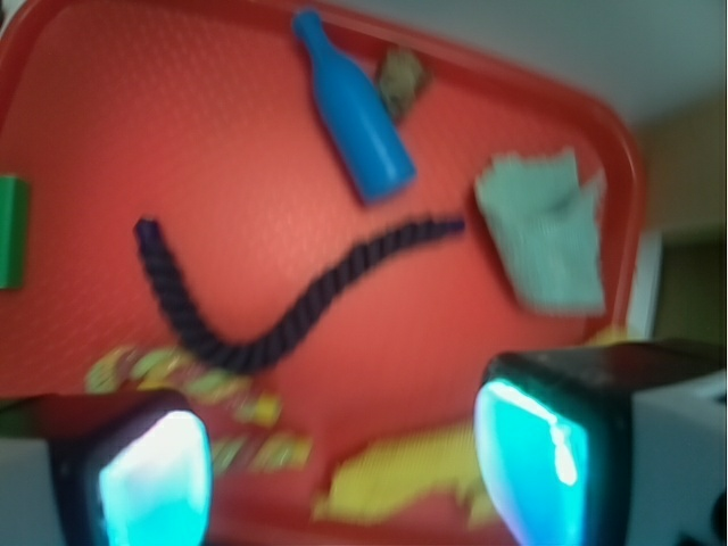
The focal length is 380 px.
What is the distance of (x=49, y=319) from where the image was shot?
193 millimetres

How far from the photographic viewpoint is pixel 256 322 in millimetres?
207

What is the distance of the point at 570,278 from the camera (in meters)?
0.21

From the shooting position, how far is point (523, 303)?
8.53 inches

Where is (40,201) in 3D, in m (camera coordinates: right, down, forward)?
(-0.169, -0.042, 0.195)

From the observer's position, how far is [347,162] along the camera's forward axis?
20.2 cm

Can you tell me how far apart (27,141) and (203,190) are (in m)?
0.10

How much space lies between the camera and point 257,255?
0.684 ft

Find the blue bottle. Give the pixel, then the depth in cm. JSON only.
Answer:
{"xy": [355, 108], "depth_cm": 19.3}

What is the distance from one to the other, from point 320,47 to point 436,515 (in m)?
0.27

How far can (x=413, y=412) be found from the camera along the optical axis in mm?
217

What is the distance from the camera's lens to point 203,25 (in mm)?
209

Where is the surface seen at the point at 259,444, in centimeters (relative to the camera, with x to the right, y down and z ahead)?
(-4.6, 9.0, 20.0)

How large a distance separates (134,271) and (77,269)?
3.1 cm

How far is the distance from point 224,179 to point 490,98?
0.17 m
